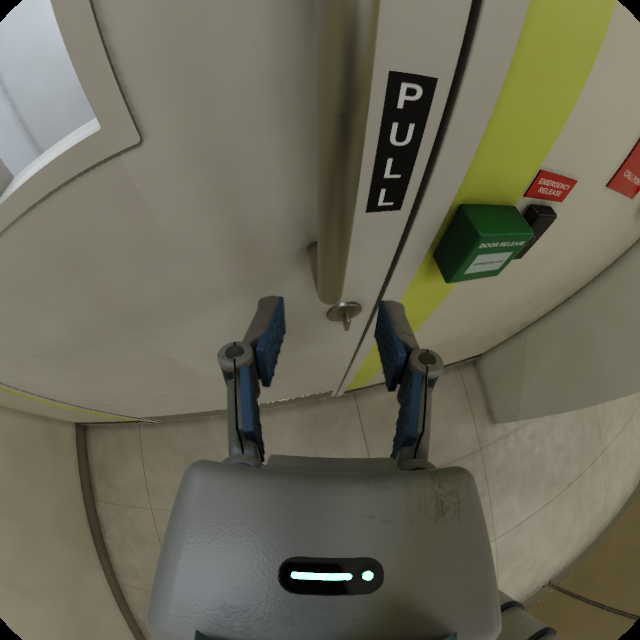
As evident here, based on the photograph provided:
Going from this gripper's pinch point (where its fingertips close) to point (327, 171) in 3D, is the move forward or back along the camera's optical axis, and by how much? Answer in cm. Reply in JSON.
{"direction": "back", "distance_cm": 4.8}

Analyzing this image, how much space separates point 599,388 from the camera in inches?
19.83

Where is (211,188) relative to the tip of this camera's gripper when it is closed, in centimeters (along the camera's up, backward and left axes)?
(8.6, -0.2, 7.2)

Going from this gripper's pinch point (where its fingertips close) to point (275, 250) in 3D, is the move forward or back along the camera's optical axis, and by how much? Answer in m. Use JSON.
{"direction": "forward", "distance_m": 0.073}

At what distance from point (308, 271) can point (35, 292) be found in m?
0.289

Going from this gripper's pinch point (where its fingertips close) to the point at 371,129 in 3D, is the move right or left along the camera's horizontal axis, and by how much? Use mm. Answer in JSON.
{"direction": "right", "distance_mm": 24}

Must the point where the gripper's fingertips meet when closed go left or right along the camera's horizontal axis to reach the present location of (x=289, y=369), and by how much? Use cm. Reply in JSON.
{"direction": "left", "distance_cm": 7.3}

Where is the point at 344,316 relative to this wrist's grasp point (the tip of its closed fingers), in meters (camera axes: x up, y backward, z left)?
(0.010, -0.195, -0.025)

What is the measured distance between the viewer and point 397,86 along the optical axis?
0.096m

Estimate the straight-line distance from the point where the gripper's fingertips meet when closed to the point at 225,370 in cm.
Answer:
5.9

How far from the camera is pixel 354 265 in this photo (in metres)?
0.253

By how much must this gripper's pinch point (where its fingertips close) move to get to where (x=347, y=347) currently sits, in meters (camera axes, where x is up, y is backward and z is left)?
(-0.048, -0.371, -0.048)

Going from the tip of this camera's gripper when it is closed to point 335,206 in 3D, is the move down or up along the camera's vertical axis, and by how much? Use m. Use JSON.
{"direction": "up", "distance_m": 0.053}

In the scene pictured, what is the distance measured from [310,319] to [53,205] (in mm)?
309

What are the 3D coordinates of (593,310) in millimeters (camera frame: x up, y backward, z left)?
(31, -525, -891)

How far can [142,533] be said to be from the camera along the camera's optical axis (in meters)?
0.880

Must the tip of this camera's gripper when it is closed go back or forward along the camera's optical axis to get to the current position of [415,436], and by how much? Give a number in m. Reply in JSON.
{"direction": "back", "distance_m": 0.064}

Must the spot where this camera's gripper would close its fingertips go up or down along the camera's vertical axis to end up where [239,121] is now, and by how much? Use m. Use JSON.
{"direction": "up", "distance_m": 0.107}

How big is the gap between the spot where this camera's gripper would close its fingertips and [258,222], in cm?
9.8

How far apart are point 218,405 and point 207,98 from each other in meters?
0.953
